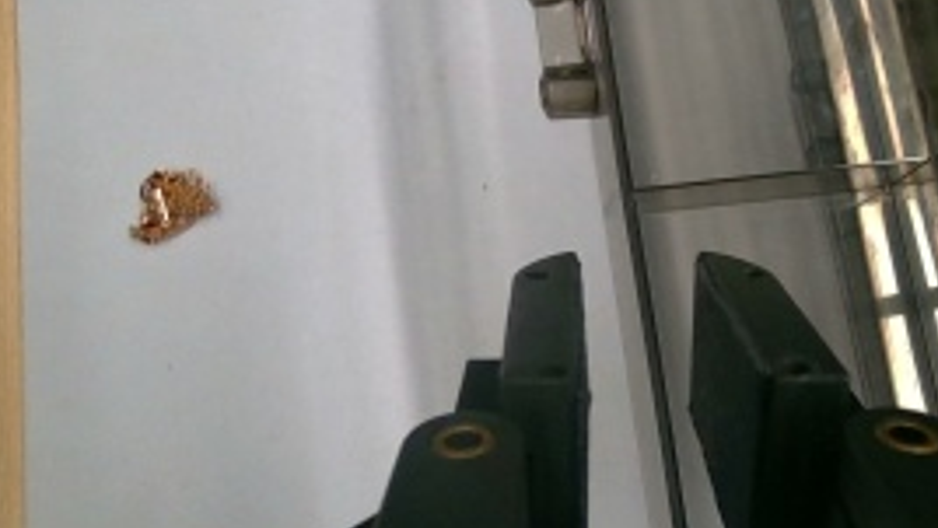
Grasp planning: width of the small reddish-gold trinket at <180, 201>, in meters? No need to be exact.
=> approximately 0.02 m
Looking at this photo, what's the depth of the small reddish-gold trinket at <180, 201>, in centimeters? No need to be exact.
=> approximately 21 cm
